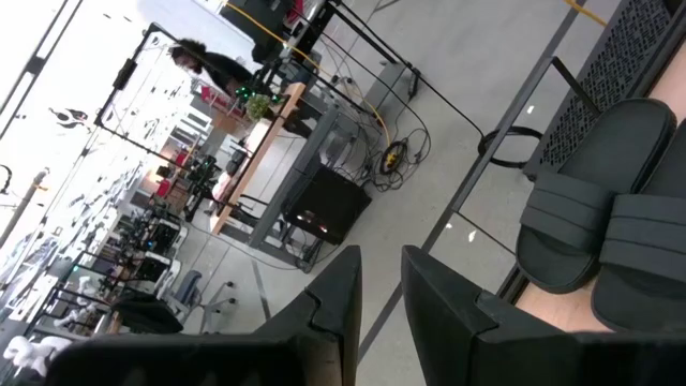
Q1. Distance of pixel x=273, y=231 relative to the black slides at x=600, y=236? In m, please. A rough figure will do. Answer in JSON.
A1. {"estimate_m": 2.90}

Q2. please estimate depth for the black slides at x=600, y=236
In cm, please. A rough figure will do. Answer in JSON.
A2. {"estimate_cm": 35}

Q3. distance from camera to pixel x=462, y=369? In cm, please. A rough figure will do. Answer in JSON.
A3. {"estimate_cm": 6}

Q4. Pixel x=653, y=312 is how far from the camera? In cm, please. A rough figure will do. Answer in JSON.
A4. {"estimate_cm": 31}

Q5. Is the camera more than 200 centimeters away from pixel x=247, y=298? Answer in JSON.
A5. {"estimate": true}

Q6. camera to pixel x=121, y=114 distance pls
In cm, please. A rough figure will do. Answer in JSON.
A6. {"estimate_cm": 305}

